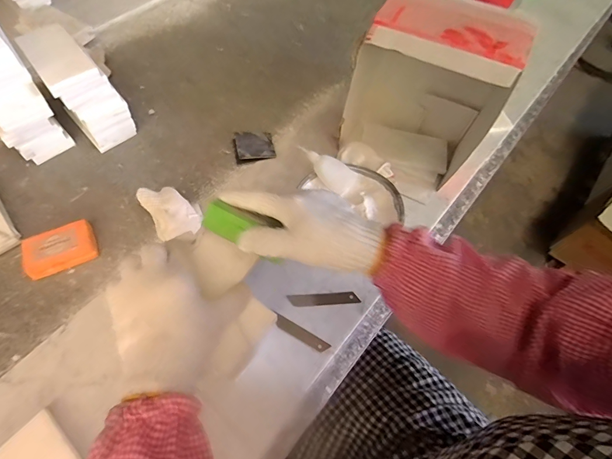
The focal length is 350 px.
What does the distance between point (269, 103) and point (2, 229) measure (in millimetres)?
520

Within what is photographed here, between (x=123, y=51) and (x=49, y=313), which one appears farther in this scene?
(x=123, y=51)

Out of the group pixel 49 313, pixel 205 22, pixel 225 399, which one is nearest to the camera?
pixel 225 399

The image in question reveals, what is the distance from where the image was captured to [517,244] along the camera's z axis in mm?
1717

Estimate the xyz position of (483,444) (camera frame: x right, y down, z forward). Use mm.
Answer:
(120, 147, 258)

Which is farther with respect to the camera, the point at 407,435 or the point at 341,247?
the point at 407,435

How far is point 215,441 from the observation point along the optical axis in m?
0.41

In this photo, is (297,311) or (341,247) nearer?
(341,247)

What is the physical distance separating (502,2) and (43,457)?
1300mm

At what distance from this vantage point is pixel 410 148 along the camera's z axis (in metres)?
0.65

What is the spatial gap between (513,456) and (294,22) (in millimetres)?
935

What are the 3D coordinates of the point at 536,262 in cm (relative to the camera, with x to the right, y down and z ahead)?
(105.0, 14.9, 173.0)

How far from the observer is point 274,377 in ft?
1.50

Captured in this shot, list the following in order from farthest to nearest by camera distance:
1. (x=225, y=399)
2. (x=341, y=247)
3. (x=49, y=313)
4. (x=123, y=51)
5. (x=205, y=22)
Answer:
(x=205, y=22) > (x=123, y=51) > (x=49, y=313) > (x=225, y=399) > (x=341, y=247)

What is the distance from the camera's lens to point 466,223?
1661 millimetres

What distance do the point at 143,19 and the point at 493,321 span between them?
97.7 centimetres

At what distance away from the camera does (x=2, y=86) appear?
0.47 meters

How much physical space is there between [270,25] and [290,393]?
0.83 meters

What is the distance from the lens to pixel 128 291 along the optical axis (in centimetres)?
30.3

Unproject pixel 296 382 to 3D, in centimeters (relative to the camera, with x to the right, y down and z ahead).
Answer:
(-1.4, 19.8, 46.2)

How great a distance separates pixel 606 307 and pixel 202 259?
1.137ft

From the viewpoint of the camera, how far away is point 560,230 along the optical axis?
1.69 metres

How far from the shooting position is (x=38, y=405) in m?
0.41
